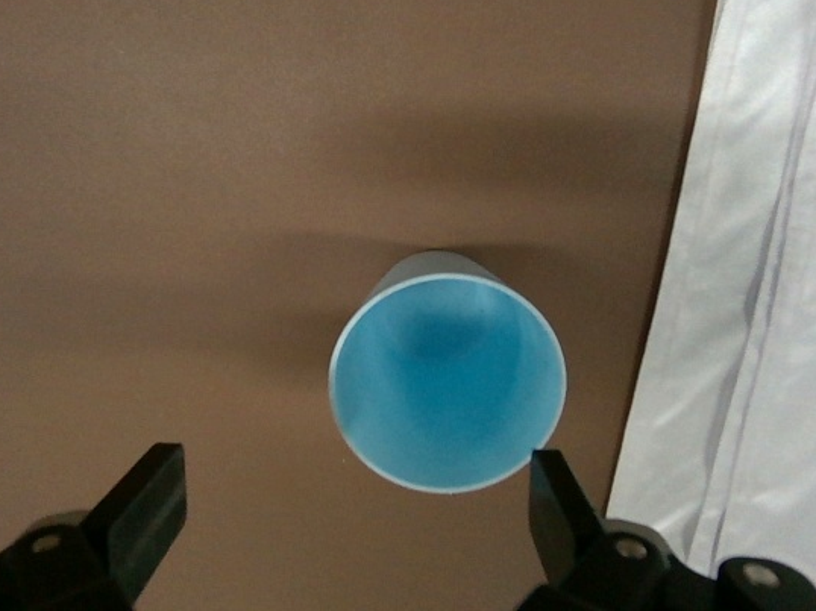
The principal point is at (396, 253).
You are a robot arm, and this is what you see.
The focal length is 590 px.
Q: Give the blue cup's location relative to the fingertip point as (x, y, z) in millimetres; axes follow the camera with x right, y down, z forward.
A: (35, -7, 104)
